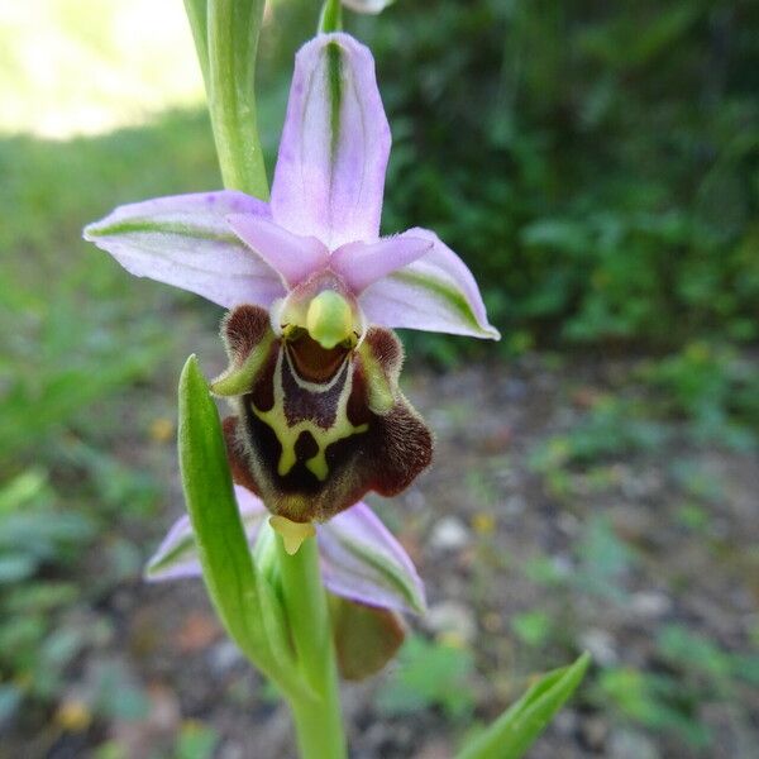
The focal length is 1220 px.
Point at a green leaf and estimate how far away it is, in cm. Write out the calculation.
Pixel: (227, 535)
Opposite edges: (189, 358), (282, 687)
Apparent size = sqrt((282 - 189)^2 + (687 - 358)^2) = 342 px
Real size ≈ 2.1 cm
Distance from the camera = focal length * real size / apparent size = 1220 * 2.1 / 342 = 7.5 cm
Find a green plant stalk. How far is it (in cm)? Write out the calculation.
Pixel: (313, 654)
Opposite edges: (305, 540), (325, 758)
Apparent size = sqrt((325 - 305)^2 + (758 - 540)^2) = 219 px
Real size ≈ 1.5 cm
Distance from the camera = focal length * real size / apparent size = 1220 * 1.5 / 219 = 8.4 cm
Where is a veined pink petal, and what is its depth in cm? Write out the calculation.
Pixel: (332, 144)
Opposite edges: (329, 248), (337, 33)
Apparent size = sqrt((337 - 329)^2 + (248 - 33)^2) = 215 px
Real size ≈ 1.3 cm
Distance from the camera = focal length * real size / apparent size = 1220 * 1.3 / 215 = 7.4 cm
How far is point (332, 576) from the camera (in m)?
0.086
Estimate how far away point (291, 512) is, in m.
0.071
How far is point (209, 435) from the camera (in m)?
0.070
